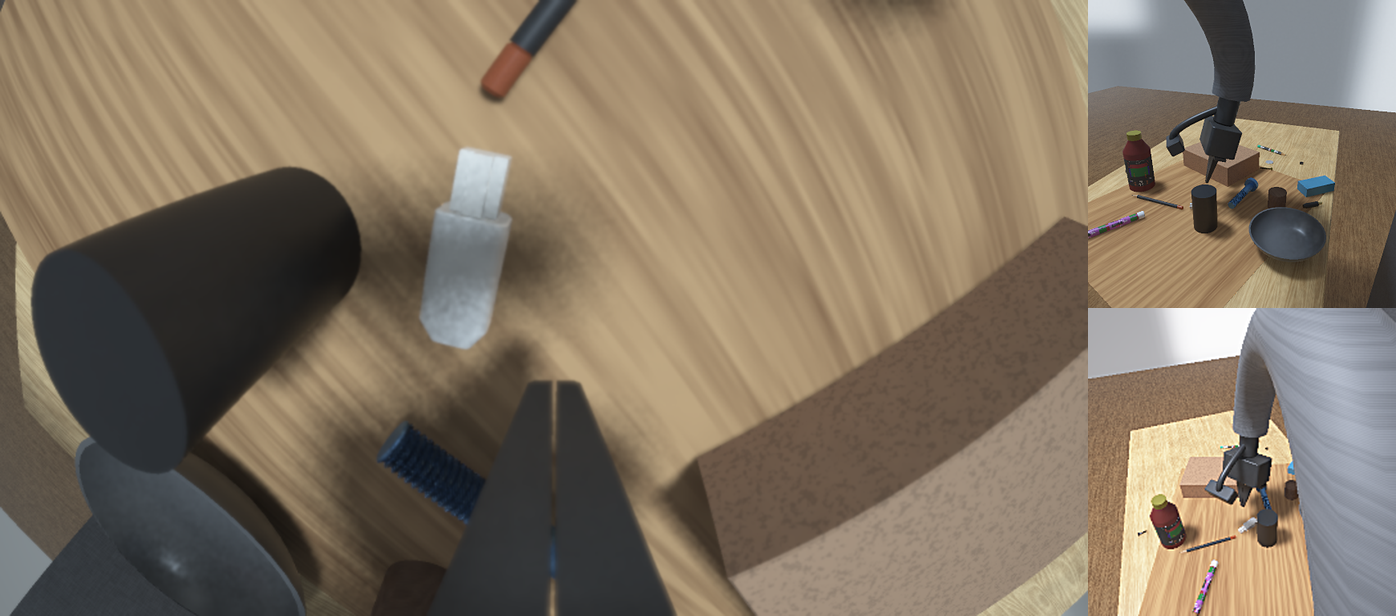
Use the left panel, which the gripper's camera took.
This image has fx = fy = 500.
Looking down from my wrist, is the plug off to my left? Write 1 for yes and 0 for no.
1
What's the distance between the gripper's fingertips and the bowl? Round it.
9in
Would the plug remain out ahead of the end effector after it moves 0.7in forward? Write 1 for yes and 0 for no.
1
